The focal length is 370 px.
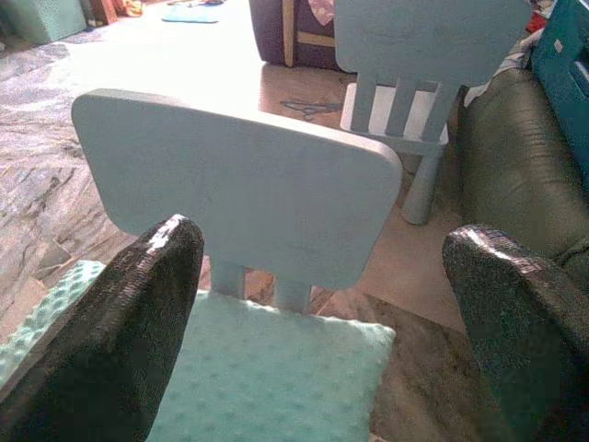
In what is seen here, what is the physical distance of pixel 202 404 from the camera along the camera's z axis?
1.187 feet

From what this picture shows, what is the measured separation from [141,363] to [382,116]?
0.998 metres

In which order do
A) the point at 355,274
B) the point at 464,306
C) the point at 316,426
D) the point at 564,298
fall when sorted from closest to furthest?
1. the point at 564,298
2. the point at 464,306
3. the point at 316,426
4. the point at 355,274

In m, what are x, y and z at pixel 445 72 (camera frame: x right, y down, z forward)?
(0.336, -0.325, 0.844)

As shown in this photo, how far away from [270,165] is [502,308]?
1.090 feet

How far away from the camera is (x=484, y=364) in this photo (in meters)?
0.086

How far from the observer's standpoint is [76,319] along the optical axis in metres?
0.060

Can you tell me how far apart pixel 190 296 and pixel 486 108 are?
3.463 feet

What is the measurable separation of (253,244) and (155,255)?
1.279ft

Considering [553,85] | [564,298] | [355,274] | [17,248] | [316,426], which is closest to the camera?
[564,298]

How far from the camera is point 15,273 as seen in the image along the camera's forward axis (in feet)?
3.412

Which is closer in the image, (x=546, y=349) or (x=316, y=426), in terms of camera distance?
(x=546, y=349)

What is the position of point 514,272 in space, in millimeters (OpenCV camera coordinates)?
(42, 11, 73)

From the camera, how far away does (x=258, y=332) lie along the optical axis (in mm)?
424

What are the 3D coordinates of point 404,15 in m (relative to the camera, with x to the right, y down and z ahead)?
(0.219, -0.411, 0.763)

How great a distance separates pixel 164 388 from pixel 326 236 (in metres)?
0.349

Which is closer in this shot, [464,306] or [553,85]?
[464,306]

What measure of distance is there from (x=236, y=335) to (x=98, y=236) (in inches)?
35.60

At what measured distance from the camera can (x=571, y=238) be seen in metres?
0.539

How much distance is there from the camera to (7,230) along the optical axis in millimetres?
1148

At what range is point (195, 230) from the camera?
98 millimetres

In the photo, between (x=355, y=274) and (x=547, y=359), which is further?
(x=355, y=274)

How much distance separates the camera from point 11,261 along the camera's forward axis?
1067 mm
